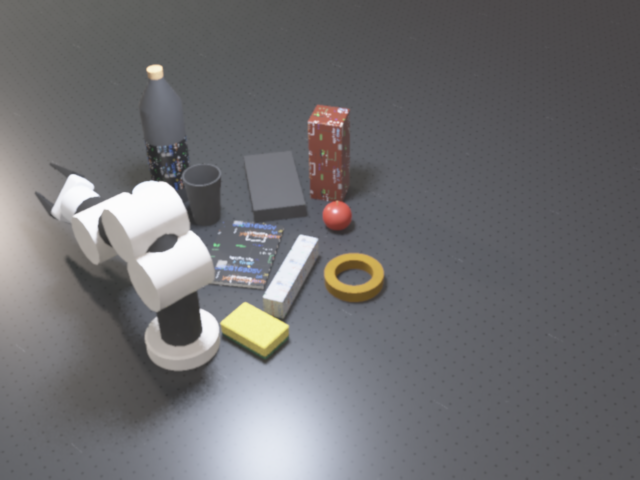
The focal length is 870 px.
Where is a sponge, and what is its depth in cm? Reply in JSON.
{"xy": [255, 330], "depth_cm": 155.6}
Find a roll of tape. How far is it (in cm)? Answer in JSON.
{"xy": [349, 290], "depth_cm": 164.2}
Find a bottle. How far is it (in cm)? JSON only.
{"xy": [164, 132], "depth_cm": 178.0}
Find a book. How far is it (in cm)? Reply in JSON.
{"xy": [245, 253], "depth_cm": 175.3}
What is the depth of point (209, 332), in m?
1.548
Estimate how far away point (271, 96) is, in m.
2.256
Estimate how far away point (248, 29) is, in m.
2.561
